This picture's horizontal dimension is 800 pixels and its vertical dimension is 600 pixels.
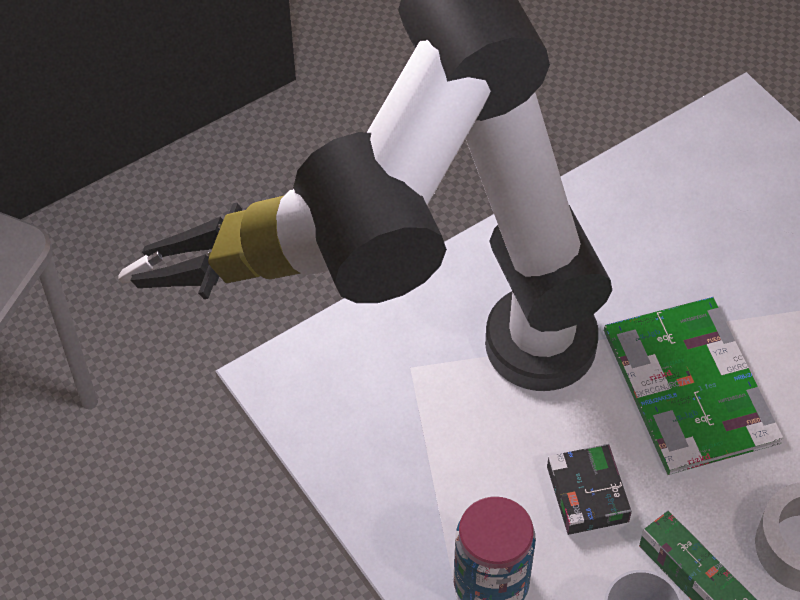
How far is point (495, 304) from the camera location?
1.923 m

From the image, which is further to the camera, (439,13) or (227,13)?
(227,13)

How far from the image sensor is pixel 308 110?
123.61 inches

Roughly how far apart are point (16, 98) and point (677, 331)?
1346 millimetres

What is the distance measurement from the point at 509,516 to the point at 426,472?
0.194 meters

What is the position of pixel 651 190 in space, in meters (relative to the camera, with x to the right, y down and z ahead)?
(0.318, -0.138, 2.057)

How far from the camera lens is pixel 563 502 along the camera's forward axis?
1780mm

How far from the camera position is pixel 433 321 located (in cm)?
194.8

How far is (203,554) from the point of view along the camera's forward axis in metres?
2.616

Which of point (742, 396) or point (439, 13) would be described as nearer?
point (439, 13)

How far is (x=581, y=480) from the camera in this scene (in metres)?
1.795

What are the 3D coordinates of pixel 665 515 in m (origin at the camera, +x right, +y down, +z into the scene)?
(0.286, 0.232, 1.754)

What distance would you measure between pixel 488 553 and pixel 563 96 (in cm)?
166.6

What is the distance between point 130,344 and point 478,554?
1.336 metres

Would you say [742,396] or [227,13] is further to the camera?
[227,13]

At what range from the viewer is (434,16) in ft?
4.615

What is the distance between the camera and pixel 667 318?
193.3cm

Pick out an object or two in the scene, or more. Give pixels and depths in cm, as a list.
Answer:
- plug (139, 267): 152.2 cm
- book (692, 385): 188.0 cm
